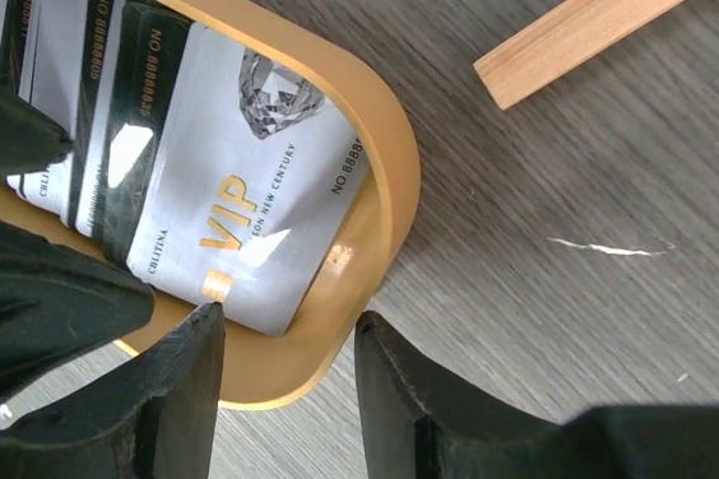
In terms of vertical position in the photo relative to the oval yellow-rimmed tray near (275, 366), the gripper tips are further up.
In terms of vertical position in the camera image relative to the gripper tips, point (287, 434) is further down.
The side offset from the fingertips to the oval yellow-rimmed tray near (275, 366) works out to 0.4 centimeters left.
